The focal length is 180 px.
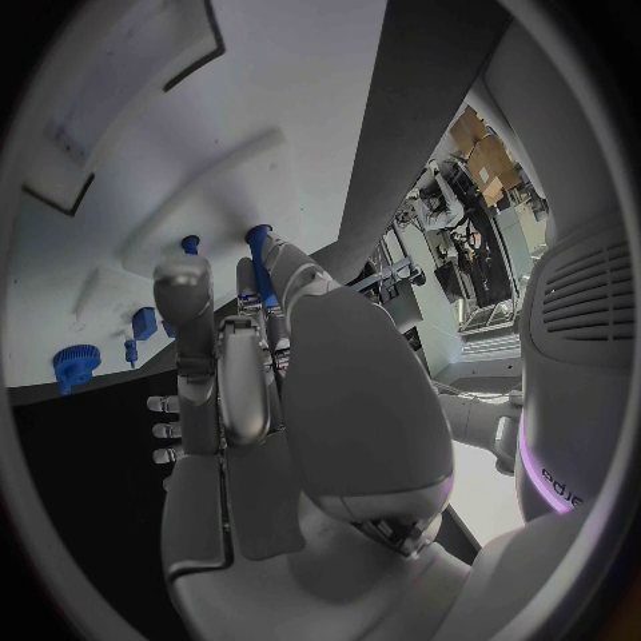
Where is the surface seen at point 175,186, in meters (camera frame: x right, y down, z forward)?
(-0.065, -0.050, 0.060)

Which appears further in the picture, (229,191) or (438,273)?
(438,273)

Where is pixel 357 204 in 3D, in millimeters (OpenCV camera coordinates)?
(46, -102, 181)

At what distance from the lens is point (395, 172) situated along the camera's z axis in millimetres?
150

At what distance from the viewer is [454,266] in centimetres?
251.1

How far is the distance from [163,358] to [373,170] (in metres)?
0.41

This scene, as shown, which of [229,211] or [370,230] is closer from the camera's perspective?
[229,211]

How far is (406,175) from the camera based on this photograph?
0.525 ft

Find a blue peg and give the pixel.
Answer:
(258, 265)

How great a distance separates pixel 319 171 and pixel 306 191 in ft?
0.06

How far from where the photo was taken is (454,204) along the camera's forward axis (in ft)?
5.56

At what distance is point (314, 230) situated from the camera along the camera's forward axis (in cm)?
18.0

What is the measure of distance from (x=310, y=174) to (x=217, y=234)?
70 mm

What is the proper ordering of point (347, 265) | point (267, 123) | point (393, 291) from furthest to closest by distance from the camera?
point (393, 291)
point (347, 265)
point (267, 123)

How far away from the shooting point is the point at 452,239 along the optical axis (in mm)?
2332

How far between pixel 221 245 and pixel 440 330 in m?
3.65

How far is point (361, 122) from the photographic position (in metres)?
0.08

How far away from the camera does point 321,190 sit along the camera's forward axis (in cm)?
12.7
